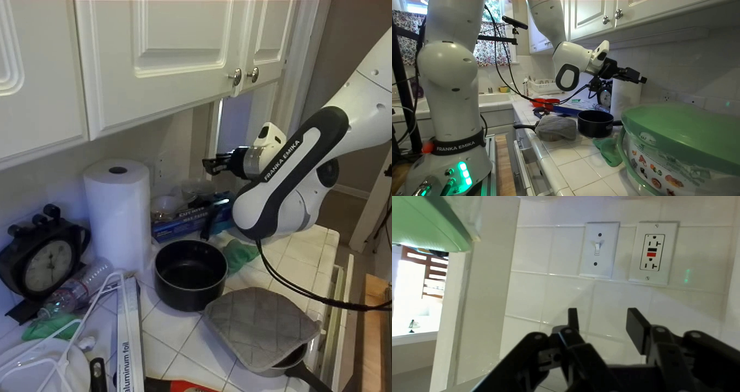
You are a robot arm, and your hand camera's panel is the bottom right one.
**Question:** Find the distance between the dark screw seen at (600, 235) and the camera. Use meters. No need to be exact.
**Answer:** about 0.41 m

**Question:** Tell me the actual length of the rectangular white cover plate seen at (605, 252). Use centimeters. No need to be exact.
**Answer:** about 11 cm

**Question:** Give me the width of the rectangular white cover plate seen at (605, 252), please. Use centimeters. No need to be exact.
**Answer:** about 7 cm

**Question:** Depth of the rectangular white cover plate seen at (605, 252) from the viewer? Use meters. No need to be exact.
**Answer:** about 0.40 m

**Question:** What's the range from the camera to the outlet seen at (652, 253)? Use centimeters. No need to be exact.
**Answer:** about 37 cm

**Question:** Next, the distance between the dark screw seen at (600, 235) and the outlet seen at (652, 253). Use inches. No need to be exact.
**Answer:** about 4 in

